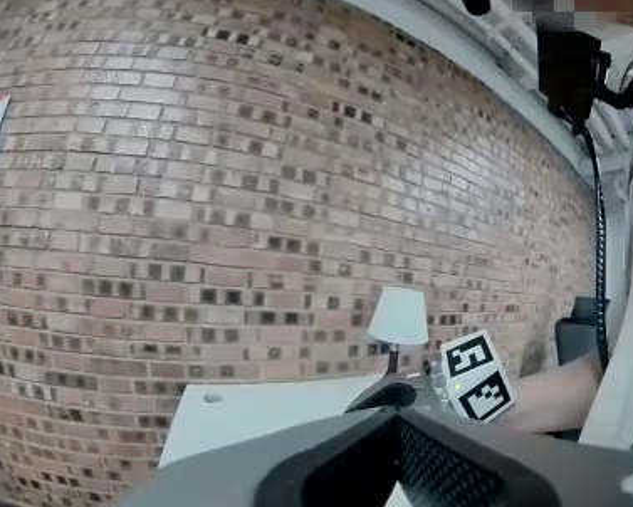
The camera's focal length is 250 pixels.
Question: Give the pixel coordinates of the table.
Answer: (x=271, y=407)

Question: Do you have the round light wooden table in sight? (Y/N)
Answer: N

